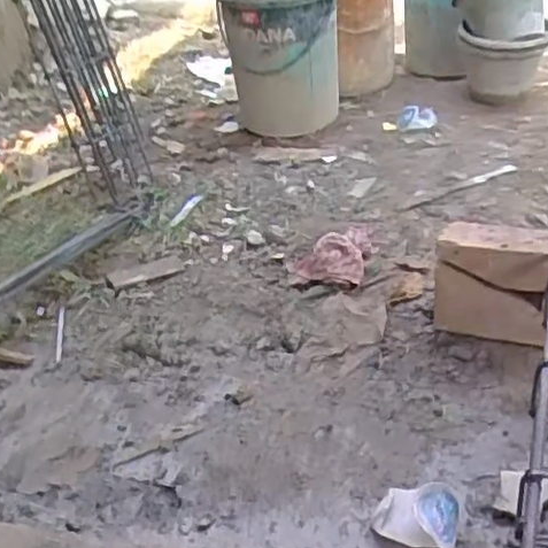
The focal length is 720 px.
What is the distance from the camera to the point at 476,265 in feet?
3.15

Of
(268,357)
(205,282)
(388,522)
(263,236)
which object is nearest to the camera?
(388,522)

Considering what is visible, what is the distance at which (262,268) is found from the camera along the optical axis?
1237 mm

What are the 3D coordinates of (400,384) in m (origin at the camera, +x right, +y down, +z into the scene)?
(0.170, 0.149, 0.963)

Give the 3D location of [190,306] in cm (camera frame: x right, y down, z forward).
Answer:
(-13.2, 5.1, 115.3)

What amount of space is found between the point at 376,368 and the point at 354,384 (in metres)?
0.04

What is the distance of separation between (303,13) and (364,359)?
80.9 centimetres

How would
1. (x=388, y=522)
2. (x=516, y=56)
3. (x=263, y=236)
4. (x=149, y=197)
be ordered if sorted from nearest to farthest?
(x=388, y=522) < (x=263, y=236) < (x=149, y=197) < (x=516, y=56)

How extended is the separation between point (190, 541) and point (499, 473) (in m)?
0.35

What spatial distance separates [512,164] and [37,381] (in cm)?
102.8

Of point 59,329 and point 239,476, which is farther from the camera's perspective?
point 59,329

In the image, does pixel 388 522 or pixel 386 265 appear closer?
pixel 388 522

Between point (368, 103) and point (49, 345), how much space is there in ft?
3.53

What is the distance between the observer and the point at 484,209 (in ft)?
4.45

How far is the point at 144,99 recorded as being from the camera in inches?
76.12

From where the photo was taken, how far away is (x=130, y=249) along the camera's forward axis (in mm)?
1346

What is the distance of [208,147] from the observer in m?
1.65

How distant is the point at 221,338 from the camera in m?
1.08

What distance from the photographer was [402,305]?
1110 mm

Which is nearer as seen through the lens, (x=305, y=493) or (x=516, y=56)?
(x=305, y=493)

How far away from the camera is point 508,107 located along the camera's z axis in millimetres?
1793

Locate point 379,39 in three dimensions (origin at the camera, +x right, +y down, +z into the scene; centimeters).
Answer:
(26.1, -57.6, 178.6)

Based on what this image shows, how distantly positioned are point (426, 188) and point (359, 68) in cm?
46.9
